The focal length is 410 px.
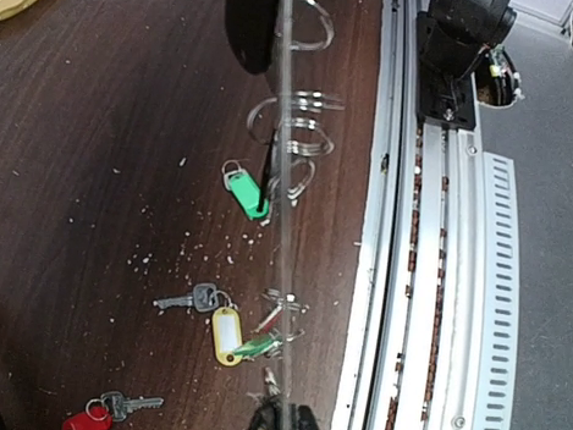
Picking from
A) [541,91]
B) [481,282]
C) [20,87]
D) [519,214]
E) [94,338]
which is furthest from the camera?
[541,91]

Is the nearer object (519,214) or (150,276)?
(150,276)

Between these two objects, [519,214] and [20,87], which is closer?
[519,214]

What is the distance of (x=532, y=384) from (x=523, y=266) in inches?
4.52

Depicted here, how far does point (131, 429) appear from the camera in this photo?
28.7 centimetres

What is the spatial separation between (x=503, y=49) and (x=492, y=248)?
0.980 ft

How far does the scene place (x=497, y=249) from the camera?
0.366m

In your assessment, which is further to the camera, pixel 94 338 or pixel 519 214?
pixel 519 214

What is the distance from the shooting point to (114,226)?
14.16 inches

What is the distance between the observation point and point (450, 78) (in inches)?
17.25

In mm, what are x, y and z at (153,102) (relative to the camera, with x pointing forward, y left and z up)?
(423, 146, 124)

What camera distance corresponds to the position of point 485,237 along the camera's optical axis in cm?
37.1

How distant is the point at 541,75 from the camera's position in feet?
1.568

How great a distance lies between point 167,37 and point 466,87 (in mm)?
370

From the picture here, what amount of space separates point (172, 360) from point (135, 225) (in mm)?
129

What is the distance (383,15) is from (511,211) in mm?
311

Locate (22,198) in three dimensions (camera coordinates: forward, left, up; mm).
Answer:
(367, 274, 17)

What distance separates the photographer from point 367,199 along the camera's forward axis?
38.5cm

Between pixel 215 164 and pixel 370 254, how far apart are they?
6.68 inches

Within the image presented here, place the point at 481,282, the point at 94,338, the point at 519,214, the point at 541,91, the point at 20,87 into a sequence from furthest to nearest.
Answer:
the point at 541,91 → the point at 20,87 → the point at 519,214 → the point at 481,282 → the point at 94,338

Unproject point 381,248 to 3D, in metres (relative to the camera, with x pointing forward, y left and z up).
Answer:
(0.366, -0.086, -0.030)

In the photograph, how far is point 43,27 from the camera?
1.571 ft

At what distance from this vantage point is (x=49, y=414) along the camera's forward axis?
284 millimetres
